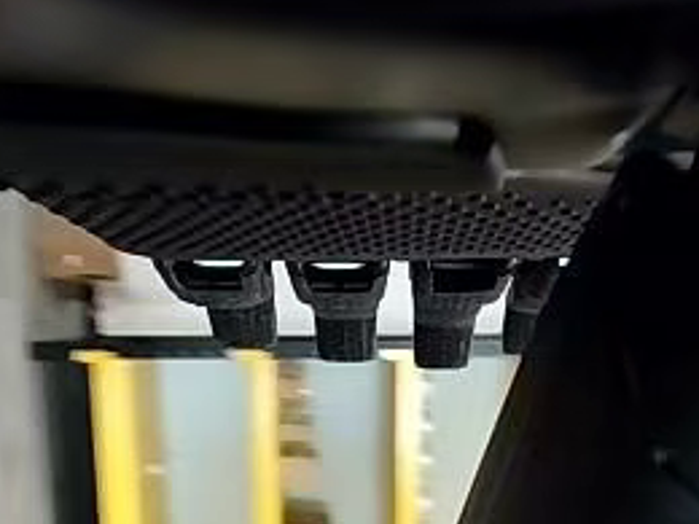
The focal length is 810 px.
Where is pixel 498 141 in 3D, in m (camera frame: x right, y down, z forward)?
(0.011, -0.009, 0.064)

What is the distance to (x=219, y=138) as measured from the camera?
0.068 m

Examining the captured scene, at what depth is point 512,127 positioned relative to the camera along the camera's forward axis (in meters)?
0.062

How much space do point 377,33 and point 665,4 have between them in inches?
0.68

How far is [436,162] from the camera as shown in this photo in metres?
0.067

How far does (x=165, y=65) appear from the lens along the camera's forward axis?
0.060 metres

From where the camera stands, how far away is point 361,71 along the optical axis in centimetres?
5.8

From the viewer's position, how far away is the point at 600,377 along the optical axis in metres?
0.056

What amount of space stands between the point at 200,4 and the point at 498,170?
2.6 centimetres

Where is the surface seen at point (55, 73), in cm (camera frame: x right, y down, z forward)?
(-2.1, -1.3, 6.3)

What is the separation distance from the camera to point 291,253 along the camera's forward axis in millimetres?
100

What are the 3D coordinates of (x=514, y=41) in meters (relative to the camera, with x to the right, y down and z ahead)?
(0.010, -0.013, 0.053)

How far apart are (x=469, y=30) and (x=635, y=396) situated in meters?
0.026

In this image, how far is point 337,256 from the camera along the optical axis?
0.101 meters

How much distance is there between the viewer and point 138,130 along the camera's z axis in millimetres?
68

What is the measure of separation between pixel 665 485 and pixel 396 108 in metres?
0.032
